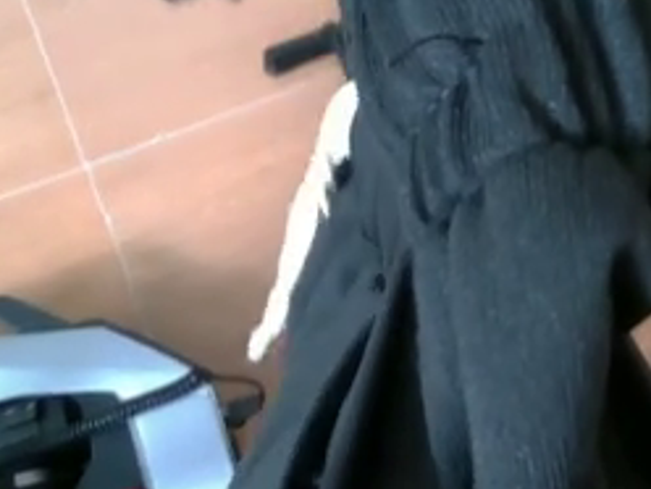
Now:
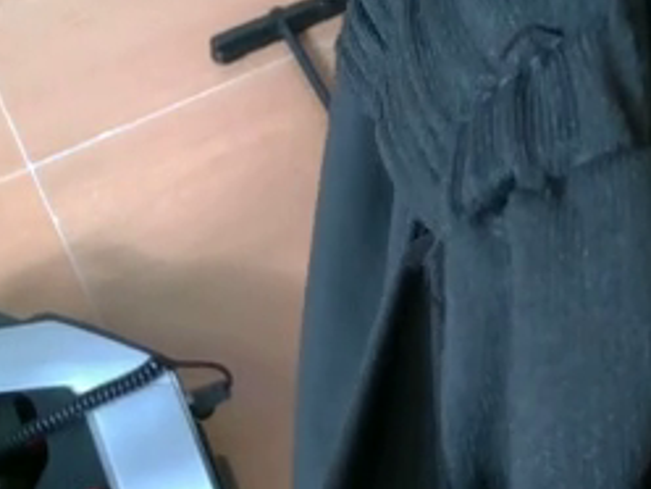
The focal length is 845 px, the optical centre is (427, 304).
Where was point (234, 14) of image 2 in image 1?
[289, 27]
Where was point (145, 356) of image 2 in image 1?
[186, 368]
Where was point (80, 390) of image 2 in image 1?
[123, 397]
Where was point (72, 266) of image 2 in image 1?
[120, 265]
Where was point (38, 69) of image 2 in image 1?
[98, 70]
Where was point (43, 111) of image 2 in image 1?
[101, 112]
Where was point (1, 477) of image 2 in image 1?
[47, 470]
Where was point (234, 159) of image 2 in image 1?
[280, 169]
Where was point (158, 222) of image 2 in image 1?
[204, 227]
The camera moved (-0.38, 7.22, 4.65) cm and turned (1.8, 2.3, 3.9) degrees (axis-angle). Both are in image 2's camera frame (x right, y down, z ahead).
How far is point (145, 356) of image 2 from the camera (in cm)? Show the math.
Match in image 1: (186, 368)
Lens distortion: small
Without the rotation = (186, 368) rotated by (-1.8, -2.3, -3.9) degrees = (154, 413)
Disparity in y = 413 - 356 = 57 px
Pixels from centre = 413 - 304 = 109 px
Depth = (focal length * move down - pixels from centre * move ahead) / disparity = (845 * 7.22 - 109 * 4.65) / 57 = (6100.9 - 506.85) / 57 = 5594.05 / 57 = 98.1 cm
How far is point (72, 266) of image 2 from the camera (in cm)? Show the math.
Match in image 1: (120, 265)
Lens distortion: small
Without the rotation = (120, 265) rotated by (-1.8, -2.3, -3.9) degrees = (80, 314)
Disparity in y = 314 - 266 = 48 px
Pixels from centre = 314 - 304 = 10 px
Depth = (focal length * move down - pixels from centre * move ahead) / disparity = (845 * 7.22 - 10 * 4.65) / 48 = (6100.9 - 46.5) / 48 = 6054.4 / 48 = 126.1 cm
